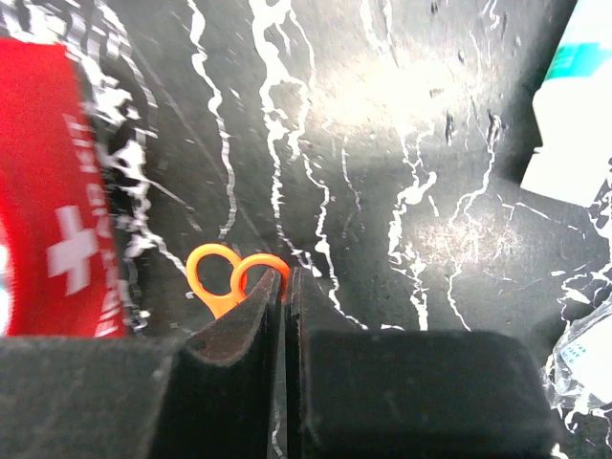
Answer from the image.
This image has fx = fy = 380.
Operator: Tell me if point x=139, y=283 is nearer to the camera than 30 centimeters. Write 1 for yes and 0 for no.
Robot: 1
